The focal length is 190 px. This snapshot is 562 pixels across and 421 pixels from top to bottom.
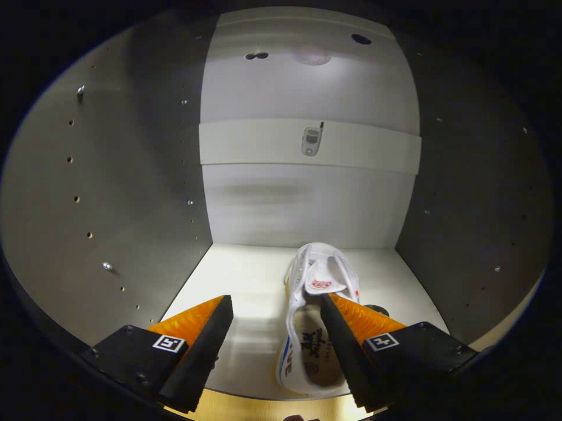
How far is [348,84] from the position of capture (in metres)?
0.212

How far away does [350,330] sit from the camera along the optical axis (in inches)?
3.23

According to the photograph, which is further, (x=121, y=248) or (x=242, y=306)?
(x=242, y=306)

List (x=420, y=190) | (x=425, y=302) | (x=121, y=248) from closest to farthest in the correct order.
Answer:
(x=121, y=248) < (x=425, y=302) < (x=420, y=190)

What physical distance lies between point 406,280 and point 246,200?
0.293 meters

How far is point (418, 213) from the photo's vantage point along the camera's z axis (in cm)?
25.5

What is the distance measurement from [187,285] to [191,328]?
0.173 meters

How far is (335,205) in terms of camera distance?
295 mm

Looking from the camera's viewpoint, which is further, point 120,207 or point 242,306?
point 242,306

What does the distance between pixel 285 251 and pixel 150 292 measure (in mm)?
228

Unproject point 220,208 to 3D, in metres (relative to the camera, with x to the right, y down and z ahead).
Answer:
(-0.100, -0.004, 0.309)

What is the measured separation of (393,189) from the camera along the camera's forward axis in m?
0.274

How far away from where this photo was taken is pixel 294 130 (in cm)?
25.0

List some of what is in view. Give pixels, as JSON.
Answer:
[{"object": "white canvas shoe", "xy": [309, 327]}, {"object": "shoe cabinet", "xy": [99, 193]}]

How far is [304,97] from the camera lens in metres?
0.228

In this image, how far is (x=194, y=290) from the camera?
22.2 cm

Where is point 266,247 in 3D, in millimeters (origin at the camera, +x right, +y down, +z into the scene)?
(-27, 76, 334)

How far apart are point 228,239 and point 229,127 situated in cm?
22.0
